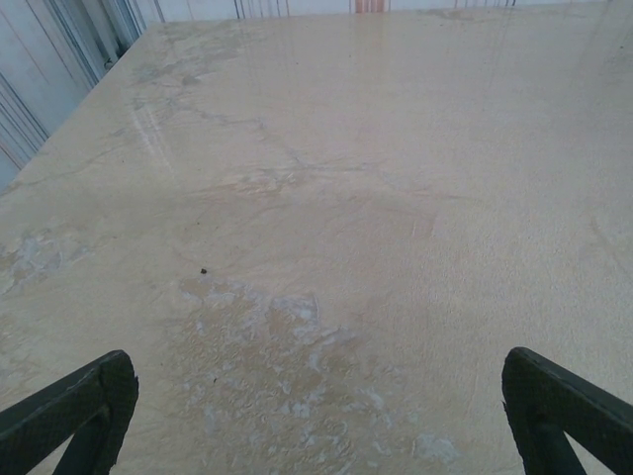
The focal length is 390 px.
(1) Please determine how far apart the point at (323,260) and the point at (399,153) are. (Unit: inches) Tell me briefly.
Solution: The distance is about 3.8 in.
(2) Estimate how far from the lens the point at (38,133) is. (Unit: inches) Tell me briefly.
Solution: That's 14.1 in.
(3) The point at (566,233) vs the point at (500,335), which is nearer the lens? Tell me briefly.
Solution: That would be the point at (500,335).
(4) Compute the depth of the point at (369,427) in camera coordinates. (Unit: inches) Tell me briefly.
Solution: The camera is 5.8 in from the point at (369,427).
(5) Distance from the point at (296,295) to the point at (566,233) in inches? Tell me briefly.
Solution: roughly 5.6 in
